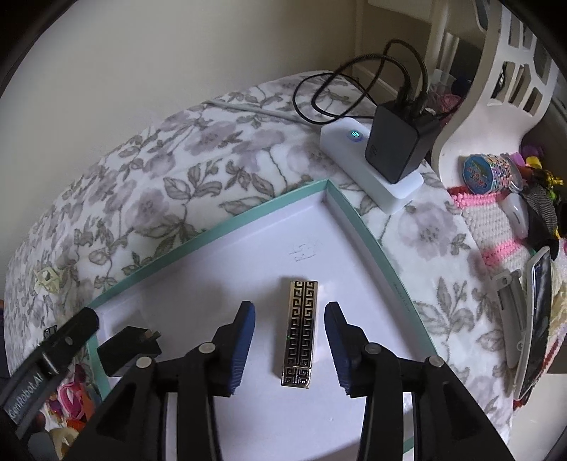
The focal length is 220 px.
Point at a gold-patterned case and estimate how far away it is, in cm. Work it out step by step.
Location: (299, 333)
Edge pixels: (286, 332), (314, 335)
Size in pixels = sqrt((314 - 286)**2 + (335 - 332)**2) = 28 px
Actual size ~ 2.0 cm
Distance = focal length * actual size / size in pixels = 220 * 2.0 / 28 = 15.7 cm
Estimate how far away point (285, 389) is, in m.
0.147
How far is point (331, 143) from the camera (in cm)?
20.7
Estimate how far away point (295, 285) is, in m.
0.161
